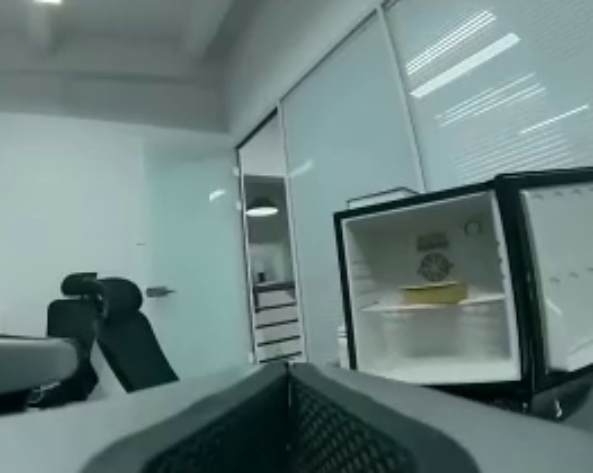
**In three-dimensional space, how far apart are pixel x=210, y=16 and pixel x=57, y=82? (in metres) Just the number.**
1.53

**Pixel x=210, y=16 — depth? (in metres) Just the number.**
2.60

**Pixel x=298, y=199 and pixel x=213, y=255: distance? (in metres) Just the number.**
1.14

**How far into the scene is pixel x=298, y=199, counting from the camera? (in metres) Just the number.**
2.28

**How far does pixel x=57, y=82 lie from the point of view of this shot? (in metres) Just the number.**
2.52

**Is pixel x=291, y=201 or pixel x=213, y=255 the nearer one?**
pixel x=291, y=201

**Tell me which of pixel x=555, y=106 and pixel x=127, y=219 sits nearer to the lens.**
pixel x=555, y=106

